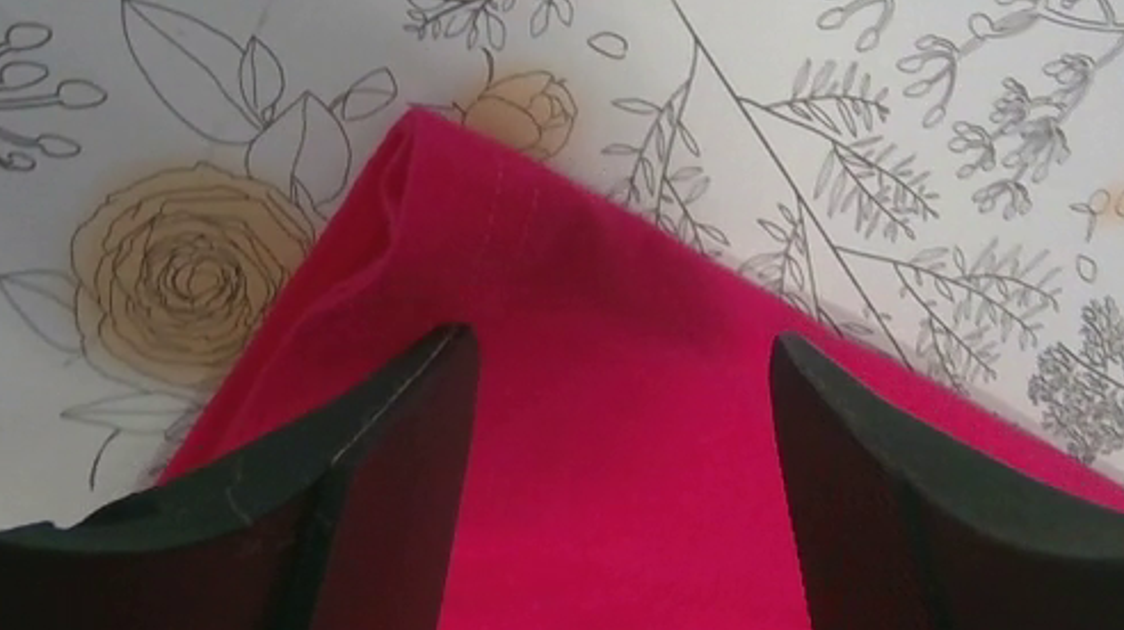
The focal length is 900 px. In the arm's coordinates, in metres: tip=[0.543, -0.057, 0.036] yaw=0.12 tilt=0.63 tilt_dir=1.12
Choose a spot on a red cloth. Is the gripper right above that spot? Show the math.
Red cloth: at (624, 628)
Spot straight below the gripper: (593, 320)
Gap right in the picture ≈ 0.009 m
Gap up in the picture ≈ -0.078 m
Picture right, in the arm's axes = (cos(yaw), sin(yaw)) = (cos(0.12), sin(0.12)) = (0.993, 0.120)
Picture up, in the arm's axes = (-sin(yaw), cos(yaw)) = (-0.120, 0.993)
Move = gap right × picture right + gap up × picture up = 0.009 × (0.993, 0.120) + (-0.078) × (-0.120, 0.993) = (0.018, -0.076) m
New position = tip + move = (0.543, -0.057) + (0.018, -0.076) = (0.561, -0.133) m
Length of the move = √(0.018² + (-0.076)²) = 0.078 m
Lined up (within 0.02 m)? 0.078 ≥ 0.02, so no
